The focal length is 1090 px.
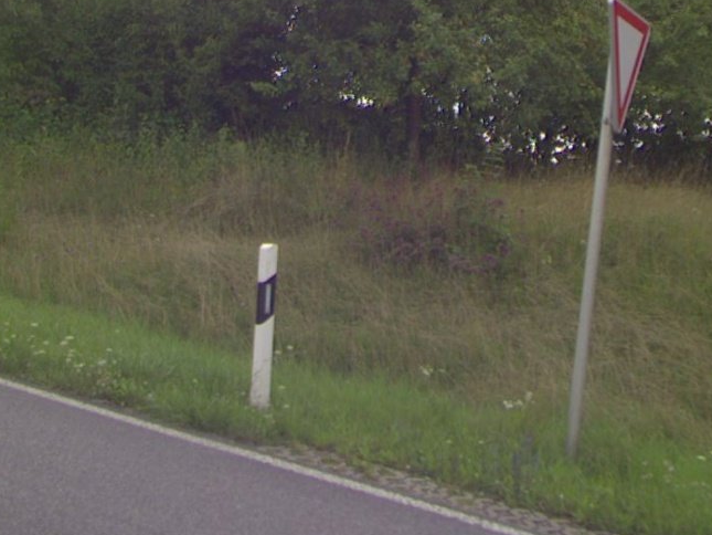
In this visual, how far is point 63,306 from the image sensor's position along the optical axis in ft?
33.9

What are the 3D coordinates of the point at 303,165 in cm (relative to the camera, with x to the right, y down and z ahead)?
(-72, -130, 1423)

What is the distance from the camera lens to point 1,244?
12.8 metres

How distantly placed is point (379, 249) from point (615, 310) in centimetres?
259

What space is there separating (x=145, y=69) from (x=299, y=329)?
7.85 m

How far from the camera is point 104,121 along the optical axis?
16887mm

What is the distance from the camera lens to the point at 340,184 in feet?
45.1

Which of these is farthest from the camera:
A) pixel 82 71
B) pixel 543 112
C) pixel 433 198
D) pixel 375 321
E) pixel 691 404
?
pixel 543 112

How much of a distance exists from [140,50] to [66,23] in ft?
9.19

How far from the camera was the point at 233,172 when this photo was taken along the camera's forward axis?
13421 mm

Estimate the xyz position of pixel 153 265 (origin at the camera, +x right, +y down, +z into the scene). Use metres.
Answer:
(-2.20, -0.02, 11.76)

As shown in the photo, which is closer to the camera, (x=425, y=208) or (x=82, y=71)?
(x=425, y=208)

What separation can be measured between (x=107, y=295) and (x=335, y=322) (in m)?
2.44

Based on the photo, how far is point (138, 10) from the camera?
15930mm

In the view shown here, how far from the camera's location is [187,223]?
1337 centimetres

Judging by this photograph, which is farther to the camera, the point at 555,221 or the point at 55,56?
the point at 55,56

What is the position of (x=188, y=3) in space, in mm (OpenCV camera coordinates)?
(-2510, -3767, 15812)

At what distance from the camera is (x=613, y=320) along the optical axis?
10.5 m

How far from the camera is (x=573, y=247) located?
39.6 ft

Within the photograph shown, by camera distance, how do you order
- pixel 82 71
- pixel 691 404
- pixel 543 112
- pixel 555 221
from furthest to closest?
1. pixel 543 112
2. pixel 82 71
3. pixel 555 221
4. pixel 691 404

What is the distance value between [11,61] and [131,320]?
27.8 ft

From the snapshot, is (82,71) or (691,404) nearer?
(691,404)

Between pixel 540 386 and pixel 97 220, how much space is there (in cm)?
680
